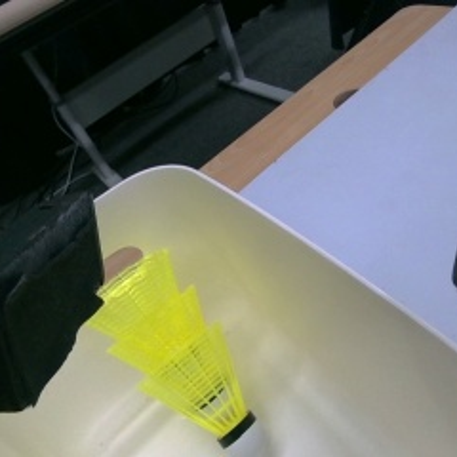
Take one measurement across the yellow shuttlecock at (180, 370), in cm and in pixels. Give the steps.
Physical size ≈ 5.3 cm
Endpoints: (150, 393), (223, 339)
Size in pixels = sqrt((223 - 150)^2 + (393 - 339)^2) = 91 px
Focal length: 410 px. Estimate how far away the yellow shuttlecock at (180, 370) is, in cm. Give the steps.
Distance from the camera = focal length * physical size / size in pixels = 410 * 5.3 / 91 = 23.9 cm
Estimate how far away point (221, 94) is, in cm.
197.3
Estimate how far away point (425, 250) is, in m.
0.327
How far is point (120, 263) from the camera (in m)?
0.259
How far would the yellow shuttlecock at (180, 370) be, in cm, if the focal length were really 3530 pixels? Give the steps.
Distance from the camera = focal length * physical size / size in pixels = 3530 * 5.3 / 91 = 205.6 cm
